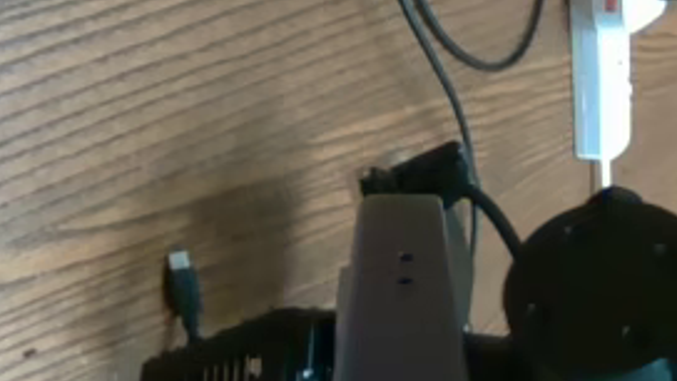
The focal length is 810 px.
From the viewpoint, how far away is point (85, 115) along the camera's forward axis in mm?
320

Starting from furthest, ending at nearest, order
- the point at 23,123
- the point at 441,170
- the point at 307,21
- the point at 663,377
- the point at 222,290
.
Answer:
1. the point at 307,21
2. the point at 222,290
3. the point at 441,170
4. the point at 23,123
5. the point at 663,377

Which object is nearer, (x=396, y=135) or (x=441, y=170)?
(x=441, y=170)

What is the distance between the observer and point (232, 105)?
0.374 m

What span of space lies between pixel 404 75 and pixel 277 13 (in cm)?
10.2

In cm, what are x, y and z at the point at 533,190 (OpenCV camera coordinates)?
(14.6, 0.0, 59.9)

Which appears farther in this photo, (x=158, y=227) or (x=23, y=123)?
(x=158, y=227)

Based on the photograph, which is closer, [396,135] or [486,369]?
[486,369]

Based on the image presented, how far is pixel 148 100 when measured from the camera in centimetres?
34.1

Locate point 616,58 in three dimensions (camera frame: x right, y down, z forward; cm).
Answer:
(21.4, -10.1, 62.3)

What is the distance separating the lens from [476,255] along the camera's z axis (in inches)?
21.32

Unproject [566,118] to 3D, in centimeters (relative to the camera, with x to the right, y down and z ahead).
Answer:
(17.7, -5.5, 62.7)

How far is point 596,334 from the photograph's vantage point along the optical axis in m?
0.203

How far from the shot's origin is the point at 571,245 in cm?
22.5

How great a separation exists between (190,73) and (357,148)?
0.116 m

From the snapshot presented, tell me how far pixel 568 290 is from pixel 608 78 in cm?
44.8

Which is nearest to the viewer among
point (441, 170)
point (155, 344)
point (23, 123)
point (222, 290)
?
point (23, 123)

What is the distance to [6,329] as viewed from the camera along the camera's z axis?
30.0 cm

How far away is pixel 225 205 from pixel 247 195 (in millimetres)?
14

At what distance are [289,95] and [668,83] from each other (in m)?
0.522

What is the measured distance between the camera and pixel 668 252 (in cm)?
21.0

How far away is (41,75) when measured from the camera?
30.6cm

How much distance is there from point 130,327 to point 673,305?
0.736 feet
